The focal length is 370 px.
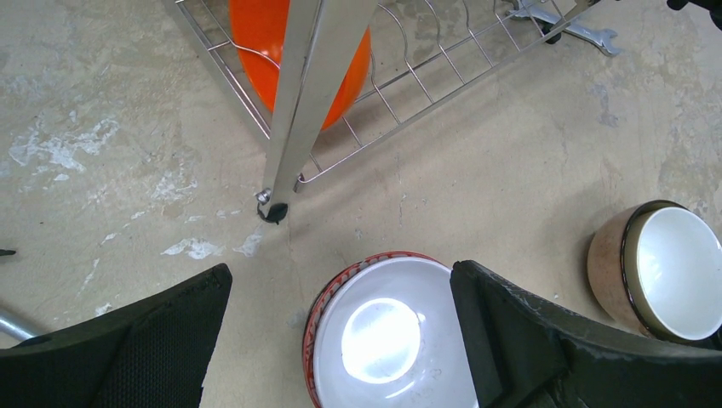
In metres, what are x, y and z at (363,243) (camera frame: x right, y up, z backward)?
(-0.003, -0.030, -0.310)

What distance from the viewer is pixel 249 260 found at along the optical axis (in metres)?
0.28

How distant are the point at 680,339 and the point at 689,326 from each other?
0.02 m

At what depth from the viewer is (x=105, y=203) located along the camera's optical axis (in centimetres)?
25.7

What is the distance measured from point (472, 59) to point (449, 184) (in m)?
0.14

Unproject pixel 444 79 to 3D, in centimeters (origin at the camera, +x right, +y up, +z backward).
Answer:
(7.8, 12.9, -36.8)

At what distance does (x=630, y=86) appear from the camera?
0.46 m

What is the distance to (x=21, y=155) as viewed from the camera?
248 millimetres

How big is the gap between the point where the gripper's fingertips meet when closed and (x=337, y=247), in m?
0.16

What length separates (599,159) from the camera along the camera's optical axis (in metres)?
0.41

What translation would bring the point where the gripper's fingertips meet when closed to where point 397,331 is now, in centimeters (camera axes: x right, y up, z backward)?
(2.9, -6.0, -10.4)

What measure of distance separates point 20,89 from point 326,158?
0.724ft

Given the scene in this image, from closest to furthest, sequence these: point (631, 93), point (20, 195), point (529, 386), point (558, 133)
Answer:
1. point (529, 386)
2. point (20, 195)
3. point (558, 133)
4. point (631, 93)

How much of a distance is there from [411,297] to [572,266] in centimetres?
22.1

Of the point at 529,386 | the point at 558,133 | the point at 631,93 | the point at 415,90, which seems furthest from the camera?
the point at 631,93

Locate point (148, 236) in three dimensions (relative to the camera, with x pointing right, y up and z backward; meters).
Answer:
(-0.157, -0.021, -0.262)

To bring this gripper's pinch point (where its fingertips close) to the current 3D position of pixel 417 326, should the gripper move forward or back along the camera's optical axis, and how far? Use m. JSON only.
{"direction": "forward", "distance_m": 0.108}

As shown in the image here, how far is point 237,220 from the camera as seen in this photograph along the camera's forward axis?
0.28 m

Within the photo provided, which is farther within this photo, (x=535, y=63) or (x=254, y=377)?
(x=535, y=63)

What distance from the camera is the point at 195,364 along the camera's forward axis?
0.12 metres

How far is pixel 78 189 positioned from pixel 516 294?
0.29 m

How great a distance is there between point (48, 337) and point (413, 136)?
304mm

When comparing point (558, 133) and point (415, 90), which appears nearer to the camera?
point (415, 90)

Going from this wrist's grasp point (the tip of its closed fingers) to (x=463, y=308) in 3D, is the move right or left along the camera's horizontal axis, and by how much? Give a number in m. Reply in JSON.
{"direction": "right", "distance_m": 0.046}

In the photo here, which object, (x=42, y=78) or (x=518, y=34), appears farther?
(x=518, y=34)

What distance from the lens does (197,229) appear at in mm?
273

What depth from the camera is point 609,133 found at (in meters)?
0.43
